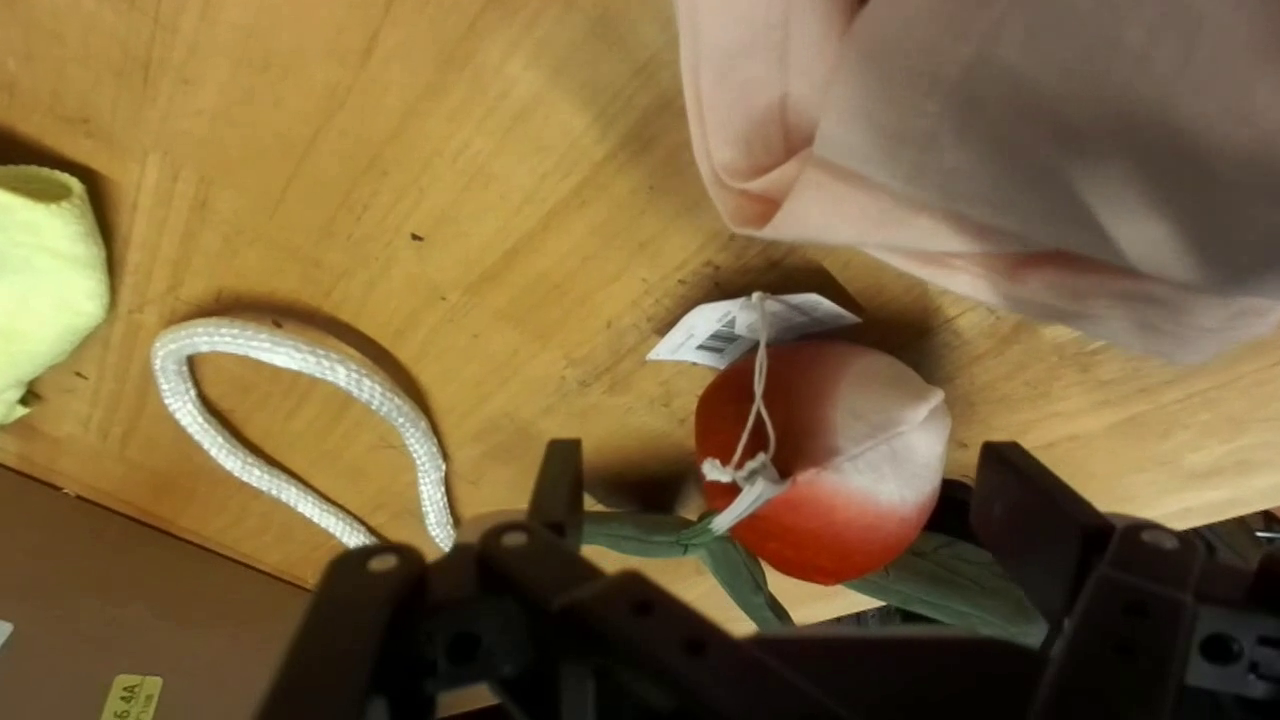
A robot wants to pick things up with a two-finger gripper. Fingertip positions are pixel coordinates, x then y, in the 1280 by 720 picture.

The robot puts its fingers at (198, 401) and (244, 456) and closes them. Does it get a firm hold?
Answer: No

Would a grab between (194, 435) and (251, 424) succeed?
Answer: Yes

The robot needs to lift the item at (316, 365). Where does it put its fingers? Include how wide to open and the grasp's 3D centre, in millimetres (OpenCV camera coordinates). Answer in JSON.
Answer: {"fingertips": [[138, 301], [224, 375]], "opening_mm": 46, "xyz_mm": [-198, -10, 316]}

